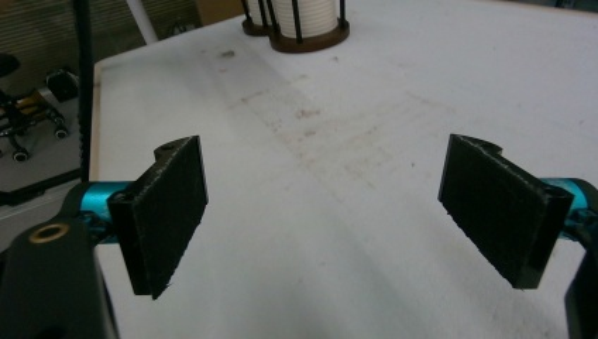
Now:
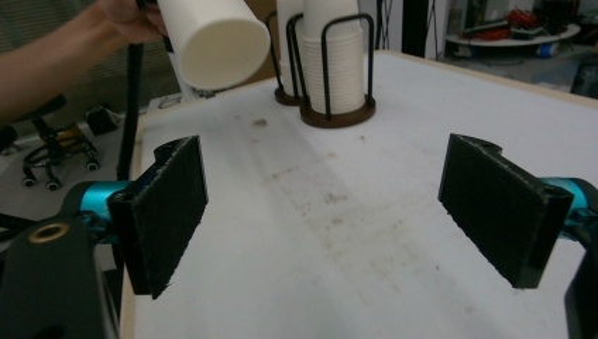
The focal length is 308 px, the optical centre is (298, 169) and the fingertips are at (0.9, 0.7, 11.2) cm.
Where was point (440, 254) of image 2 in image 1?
[416, 153]
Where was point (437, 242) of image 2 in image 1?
[413, 142]
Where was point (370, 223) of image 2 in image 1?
[343, 132]
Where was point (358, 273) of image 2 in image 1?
[332, 176]
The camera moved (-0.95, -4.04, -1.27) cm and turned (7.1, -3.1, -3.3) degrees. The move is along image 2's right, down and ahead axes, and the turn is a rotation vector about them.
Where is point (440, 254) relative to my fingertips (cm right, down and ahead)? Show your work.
In image 1: (416, 153)
Lens distortion: small
Without the rotation = (416, 153) rotated by (-7.1, 3.1, 3.3) degrees = (436, 199)
Disparity in y = 199 - 254 = -55 px
Pixels from centre = 199 - 169 = 30 px
Depth = (focal length × move down - pixels from centre × move ahead) / disparity = (308 × (-4.04) - 30 × (-1.27)) / (-55) = (-1244.32 - (-38.1)) / (-55) = -1206.22 / (-55) = 21.9 cm
Right of the camera = (x - centre x) × depth / focal length = (440 - 298) × 21.9 / 308 = 10.1 cm
Down from the camera = (y - centre y) × depth / focal length = (254 - 169) × 21.9 / 308 = 6.0 cm
Offset = (right, down, depth) - fingertips = (10.1, 6.0, 21.9) - (0.9, 0.7, 11.2) = (9.2, 5.3, 10.7) cm
Between the fingers? no
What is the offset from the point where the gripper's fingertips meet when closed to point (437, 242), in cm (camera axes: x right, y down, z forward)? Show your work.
In image 1: (413, 142)
Lens distortion: small
Without the rotation = (413, 142) rotated by (-7.1, 3.1, 3.3) degrees = (432, 187)
Disparity in y = 187 - 242 = -55 px
Pixels from centre = 187 - 169 = 18 px
Depth = (focal length × move down - pixels from centre × move ahead) / disparity = (308 × (-4.04) - 18 × (-1.27)) / (-55) = (-1244.32 - (-22.86)) / (-55) = -1221.46 / (-55) = 22.2 cm
Right of the camera = (x - centre x) × depth / focal length = (437 - 298) × 22.2 / 308 = 10.0 cm
Down from the camera = (y - centre y) × depth / focal length = (242 - 169) × 22.2 / 308 = 5.3 cm
Offset = (right, down, depth) - fingertips = (10.0, 5.3, 22.2) - (0.9, 0.7, 11.2) = (9.1, 4.6, 11.0) cm
Between the fingers? no
